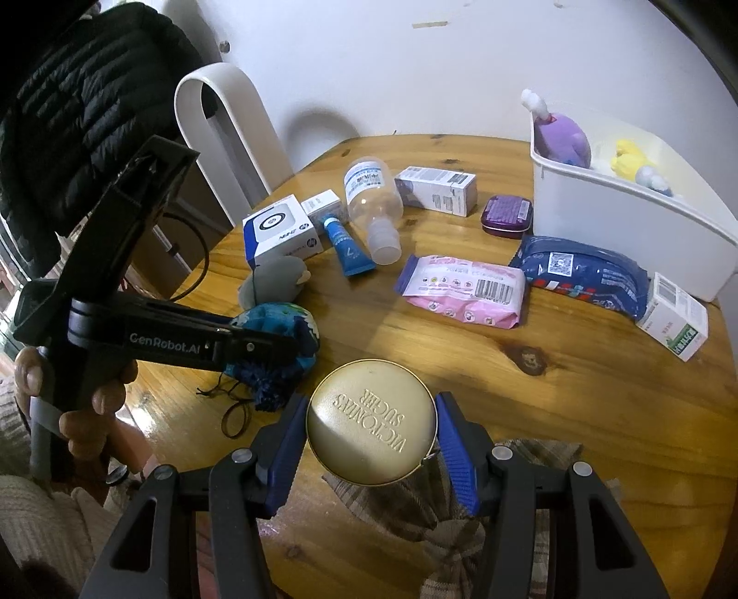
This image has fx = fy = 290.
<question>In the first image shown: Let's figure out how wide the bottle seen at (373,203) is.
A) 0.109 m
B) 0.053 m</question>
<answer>B</answer>
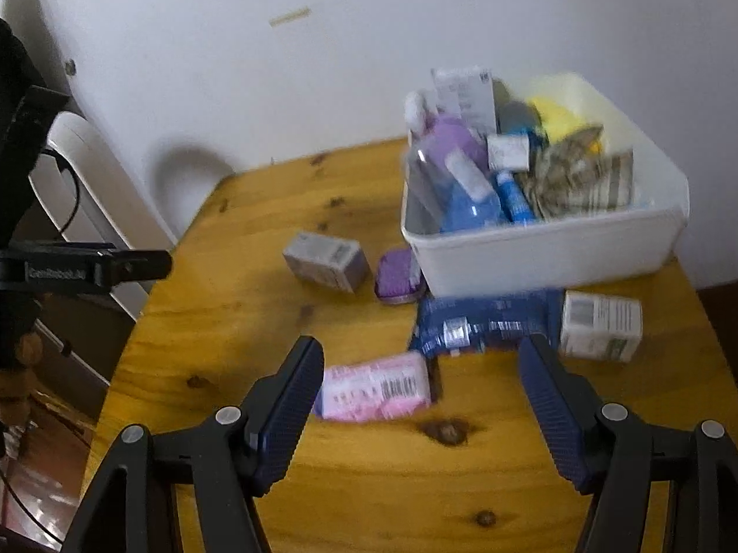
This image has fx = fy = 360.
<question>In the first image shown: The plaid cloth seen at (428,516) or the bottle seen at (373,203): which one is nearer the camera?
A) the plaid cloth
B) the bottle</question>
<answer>A</answer>
